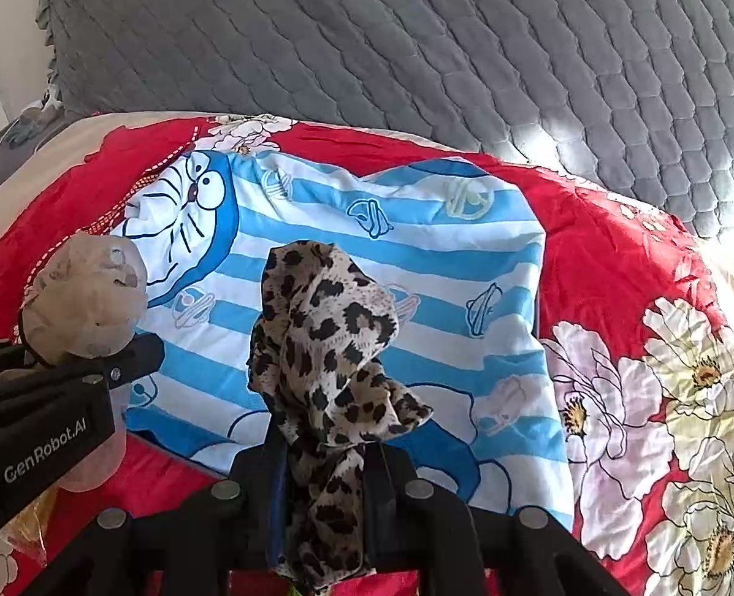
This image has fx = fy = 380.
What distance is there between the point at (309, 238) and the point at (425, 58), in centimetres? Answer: ~30.0 cm
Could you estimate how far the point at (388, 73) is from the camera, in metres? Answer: ~0.431 m
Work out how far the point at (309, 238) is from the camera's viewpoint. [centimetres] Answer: ~30.9 cm
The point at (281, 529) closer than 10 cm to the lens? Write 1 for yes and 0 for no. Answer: 1
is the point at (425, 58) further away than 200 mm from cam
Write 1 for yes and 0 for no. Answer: 1
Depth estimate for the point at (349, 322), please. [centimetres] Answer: ~9.0 cm
